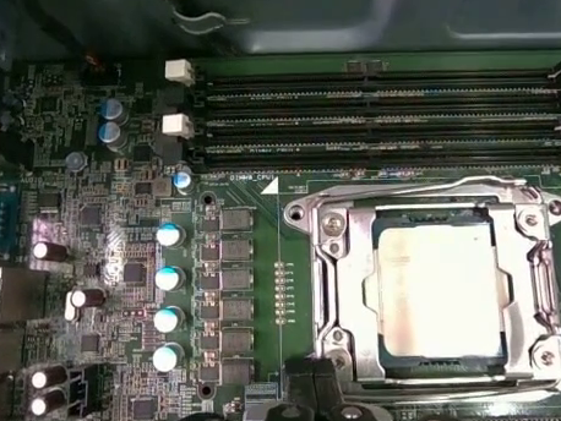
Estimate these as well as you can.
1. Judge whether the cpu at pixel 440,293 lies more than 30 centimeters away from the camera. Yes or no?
No
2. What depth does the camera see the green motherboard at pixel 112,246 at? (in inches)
About 6.9 inches
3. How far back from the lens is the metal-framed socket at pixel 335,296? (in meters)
About 0.167 meters
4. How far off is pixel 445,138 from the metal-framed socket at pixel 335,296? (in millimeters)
About 71 millimeters
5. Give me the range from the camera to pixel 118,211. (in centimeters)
About 17.8 centimeters
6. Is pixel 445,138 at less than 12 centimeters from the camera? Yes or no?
No
